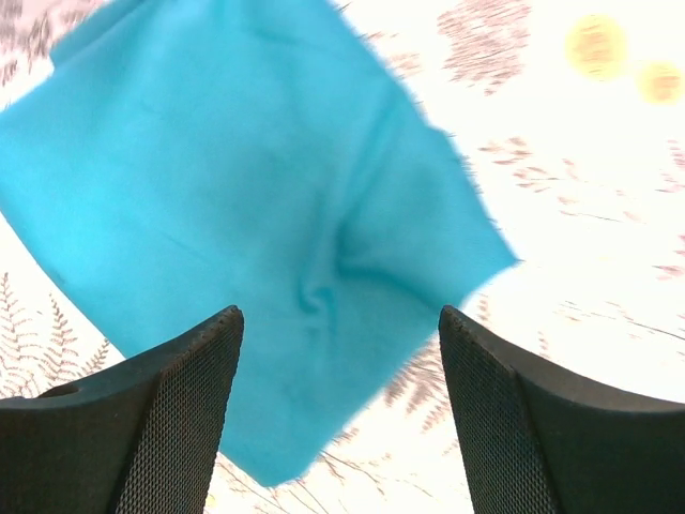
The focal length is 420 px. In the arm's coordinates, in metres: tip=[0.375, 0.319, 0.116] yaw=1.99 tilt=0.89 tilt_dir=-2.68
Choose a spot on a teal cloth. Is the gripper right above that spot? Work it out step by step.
Teal cloth: pixel (237, 182)
Spot straight below the gripper: (349, 299)
Offset right in the picture ~ -0.060 m
Offset up in the picture ~ 0.064 m
Picture right, in the arm's axes = (cos(yaw), sin(yaw)) = (cos(1.99), sin(1.99)) = (-0.407, 0.913)
Picture up, in the arm's axes = (-sin(yaw), cos(yaw)) = (-0.913, -0.407)
Move = offset right * picture right + offset up * picture up = -0.060 * (-0.407, 0.913) + 0.064 * (-0.913, -0.407) = (-0.034, -0.081) m
New position = tip + move = (0.375, 0.319) + (-0.034, -0.081) = (0.341, 0.238) m
Length of the move = sqrt((-0.034)**2 + (-0.081)**2) = 0.088 m
Lined up (within 0.02 m)? 0.088 >= 0.02, so no
